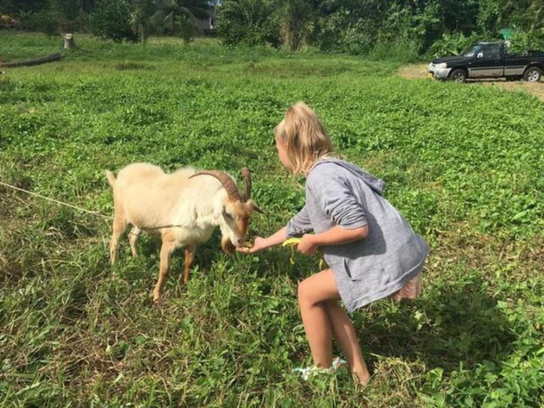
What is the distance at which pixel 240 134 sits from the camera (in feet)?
28.2

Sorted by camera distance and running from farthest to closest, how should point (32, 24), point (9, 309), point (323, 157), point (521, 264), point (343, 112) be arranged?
1. point (32, 24)
2. point (343, 112)
3. point (521, 264)
4. point (9, 309)
5. point (323, 157)

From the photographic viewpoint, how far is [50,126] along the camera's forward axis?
816 centimetres

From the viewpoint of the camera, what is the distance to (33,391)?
2913 millimetres

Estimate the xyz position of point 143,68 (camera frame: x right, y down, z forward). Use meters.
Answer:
(-5.53, -5.80, 21.01)

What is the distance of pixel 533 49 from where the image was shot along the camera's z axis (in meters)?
27.0

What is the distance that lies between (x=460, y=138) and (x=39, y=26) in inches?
1562

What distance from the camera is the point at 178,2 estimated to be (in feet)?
149

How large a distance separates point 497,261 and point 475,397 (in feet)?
6.40

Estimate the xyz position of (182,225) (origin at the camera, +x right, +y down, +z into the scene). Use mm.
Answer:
(-757, 181, 4124)

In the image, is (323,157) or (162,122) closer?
(323,157)

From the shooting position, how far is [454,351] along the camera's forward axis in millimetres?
3605

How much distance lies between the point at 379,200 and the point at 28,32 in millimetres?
44421

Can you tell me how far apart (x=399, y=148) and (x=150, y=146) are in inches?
160

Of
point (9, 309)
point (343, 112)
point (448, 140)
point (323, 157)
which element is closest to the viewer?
point (323, 157)

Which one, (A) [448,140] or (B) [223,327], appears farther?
(A) [448,140]

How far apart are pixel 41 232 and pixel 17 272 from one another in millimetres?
644

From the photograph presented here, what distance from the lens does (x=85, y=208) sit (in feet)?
17.5

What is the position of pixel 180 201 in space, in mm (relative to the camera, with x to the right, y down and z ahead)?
(-787, -25, 4225)

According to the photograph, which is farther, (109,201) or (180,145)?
(180,145)

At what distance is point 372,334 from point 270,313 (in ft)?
2.65

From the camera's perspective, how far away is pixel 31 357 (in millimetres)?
3222

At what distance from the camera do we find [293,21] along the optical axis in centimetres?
3510
